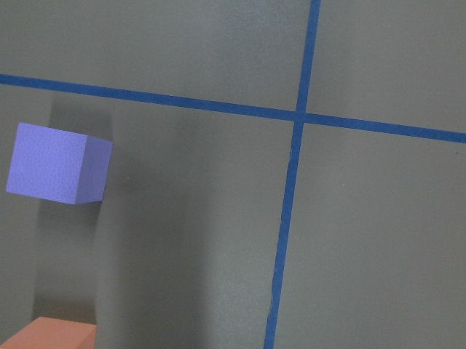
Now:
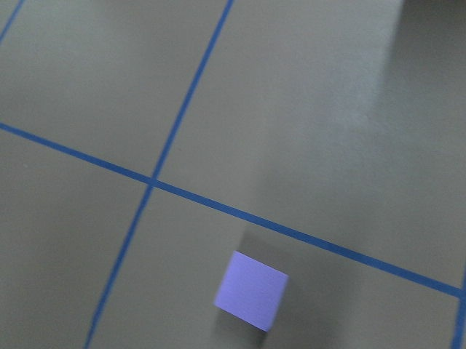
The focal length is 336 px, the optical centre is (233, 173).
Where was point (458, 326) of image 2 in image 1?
[295, 150]
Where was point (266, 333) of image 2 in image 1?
[100, 210]
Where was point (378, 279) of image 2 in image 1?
[210, 121]
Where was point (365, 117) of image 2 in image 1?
out of view
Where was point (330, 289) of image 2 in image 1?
[161, 144]
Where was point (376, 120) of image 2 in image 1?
out of view
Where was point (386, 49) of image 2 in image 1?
out of view
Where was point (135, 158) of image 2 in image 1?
out of view
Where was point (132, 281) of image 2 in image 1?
out of view
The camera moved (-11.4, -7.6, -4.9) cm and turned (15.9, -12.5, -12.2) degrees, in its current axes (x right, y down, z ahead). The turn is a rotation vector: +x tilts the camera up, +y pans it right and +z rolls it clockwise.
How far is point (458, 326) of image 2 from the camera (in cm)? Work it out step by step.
Same point in image 1: (295, 150)
Lens distortion: small
Corrected for the turn = (295, 150) rotated by (-15.9, 12.5, 12.2) degrees = (371, 269)
Disparity in x = 371 − 458 = -87 px
Pixels from centre = 371 − 233 = 138 px
Depth = (focal length × move right − pixels from centre × move ahead) / disparity = (336 × (-11.4) − 138 × (-4.9)) / (-87) = (-3830.4 − (-676.2)) / (-87) = -3154.2 / (-87) = 36.3 cm
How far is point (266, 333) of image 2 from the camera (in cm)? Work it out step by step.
Same point in image 1: (100, 210)
Lens distortion: small
Corrected for the turn = (100, 210) rotated by (-15.9, 12.5, 12.2) degrees = (159, 282)
Disparity in x = 159 − 266 = -107 px
Pixels from centre = 159 − 233 = -74 px
Depth = (focal length × move right − pixels from centre × move ahead) / disparity = (336 × (-11.4) − (-74) × (-4.9)) / (-107) = (-3830.4 − 362.6) / (-107) = -4193 / (-107) = 39.2 cm
